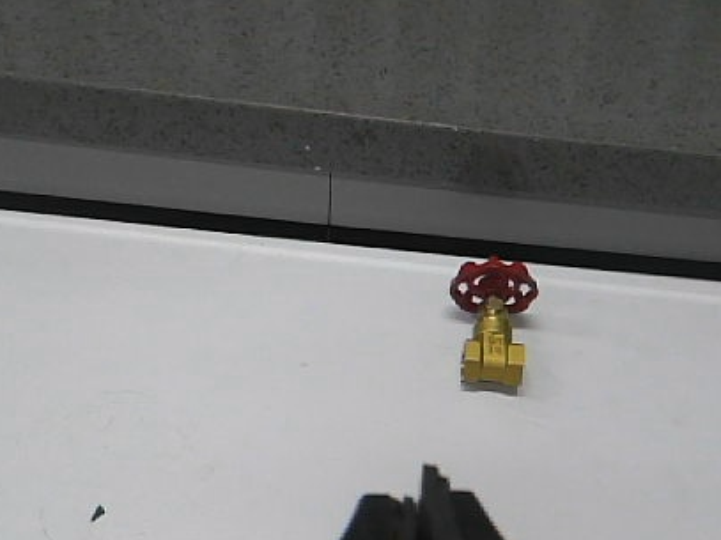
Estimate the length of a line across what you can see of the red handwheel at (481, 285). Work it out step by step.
True size ≈ 5.0 cm
Edges: (452, 285), (535, 285)
Size in the image = 535 - 452 = 83 px
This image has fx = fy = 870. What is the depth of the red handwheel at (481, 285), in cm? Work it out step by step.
Distance = focal length * true size / size in the image = 870 * 5.0 / 83 = 52.4 cm
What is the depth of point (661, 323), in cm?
54.4
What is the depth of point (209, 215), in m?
0.580
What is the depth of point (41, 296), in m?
0.514
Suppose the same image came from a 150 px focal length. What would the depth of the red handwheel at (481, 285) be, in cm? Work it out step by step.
Distance = focal length * true size / size in the image = 150 * 5.0 / 83 = 9.0 cm
